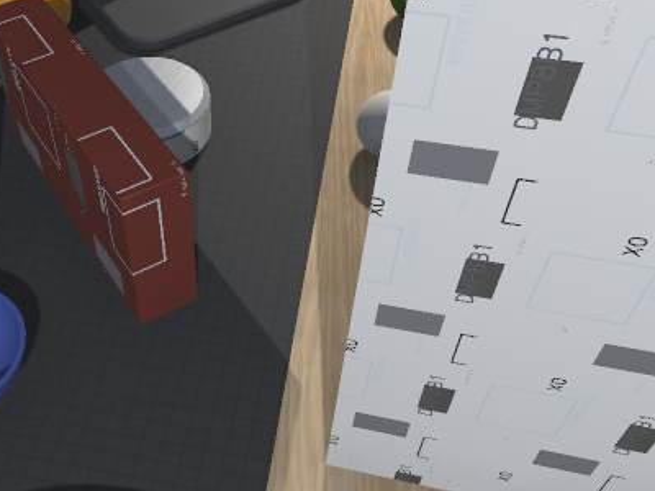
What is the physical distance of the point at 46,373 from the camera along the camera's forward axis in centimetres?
40.7

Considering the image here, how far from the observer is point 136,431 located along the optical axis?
390 mm

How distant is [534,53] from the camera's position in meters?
0.21

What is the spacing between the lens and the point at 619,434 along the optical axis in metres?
0.33

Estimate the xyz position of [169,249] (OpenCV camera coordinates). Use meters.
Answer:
(-0.081, 0.002, 0.405)

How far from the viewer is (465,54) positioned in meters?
0.21

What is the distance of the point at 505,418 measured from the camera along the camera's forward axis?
33.4 centimetres

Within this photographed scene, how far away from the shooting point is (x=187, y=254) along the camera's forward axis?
41.7 cm

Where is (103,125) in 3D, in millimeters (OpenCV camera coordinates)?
(-112, -61, 395)

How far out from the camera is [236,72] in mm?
593

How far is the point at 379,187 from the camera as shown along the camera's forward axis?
9.94 inches
